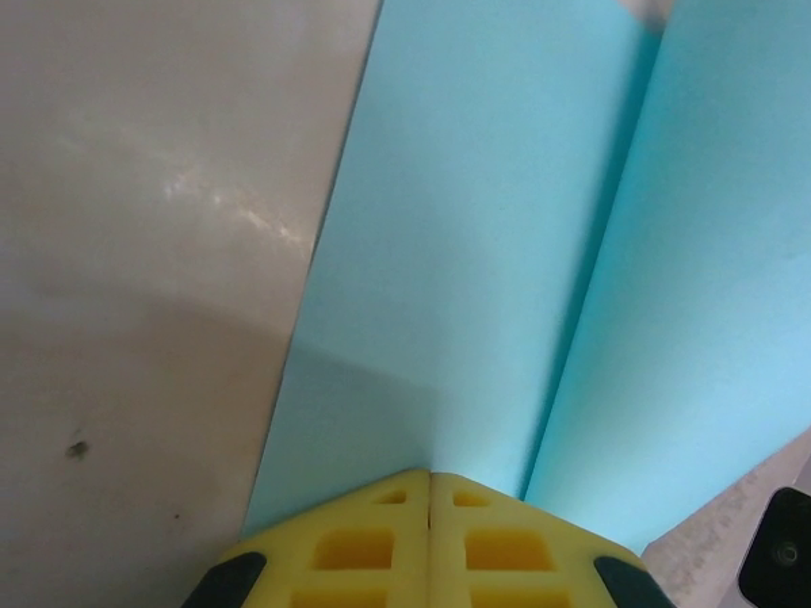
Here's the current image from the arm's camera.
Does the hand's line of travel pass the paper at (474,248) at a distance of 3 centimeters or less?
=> No
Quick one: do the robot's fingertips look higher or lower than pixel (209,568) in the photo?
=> Higher
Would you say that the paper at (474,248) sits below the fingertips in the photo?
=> No
